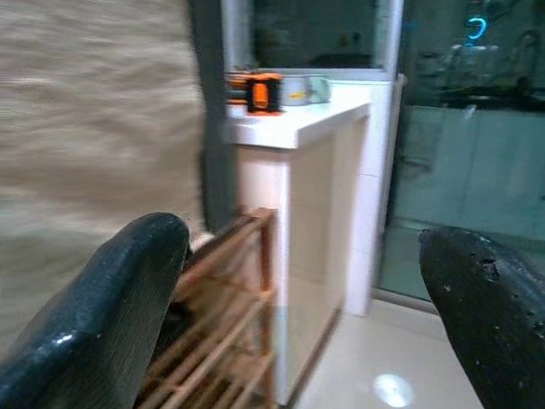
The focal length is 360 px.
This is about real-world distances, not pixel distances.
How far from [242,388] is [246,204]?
40.7 cm

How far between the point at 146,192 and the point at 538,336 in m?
0.370

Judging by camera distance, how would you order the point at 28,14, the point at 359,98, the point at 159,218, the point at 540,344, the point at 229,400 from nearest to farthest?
the point at 540,344, the point at 159,218, the point at 28,14, the point at 229,400, the point at 359,98

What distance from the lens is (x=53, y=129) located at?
28.5 centimetres

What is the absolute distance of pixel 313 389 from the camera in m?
0.993

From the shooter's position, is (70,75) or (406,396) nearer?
(70,75)

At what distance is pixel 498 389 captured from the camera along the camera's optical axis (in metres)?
0.069

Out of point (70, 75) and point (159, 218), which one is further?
point (70, 75)

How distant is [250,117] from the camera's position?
28.91 inches

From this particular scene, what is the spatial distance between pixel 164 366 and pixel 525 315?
0.546 metres

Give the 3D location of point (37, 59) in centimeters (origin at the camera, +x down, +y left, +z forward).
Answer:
(-10.7, 17.4, 26.6)

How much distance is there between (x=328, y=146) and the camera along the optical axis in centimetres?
81.1

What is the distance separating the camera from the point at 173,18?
1.226ft

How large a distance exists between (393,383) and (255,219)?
26.92 inches

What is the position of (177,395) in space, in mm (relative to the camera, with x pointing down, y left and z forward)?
(274, 136, 521)

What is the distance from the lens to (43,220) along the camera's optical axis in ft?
0.958

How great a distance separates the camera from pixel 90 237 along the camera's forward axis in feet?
1.083

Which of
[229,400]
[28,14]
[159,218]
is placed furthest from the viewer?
[229,400]

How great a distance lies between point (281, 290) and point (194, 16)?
0.539 metres

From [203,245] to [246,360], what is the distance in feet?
1.276

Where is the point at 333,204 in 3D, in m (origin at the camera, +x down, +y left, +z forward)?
(-0.001, -0.151, 0.902)

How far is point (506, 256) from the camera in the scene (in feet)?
0.237

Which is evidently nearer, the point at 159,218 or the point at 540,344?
the point at 540,344
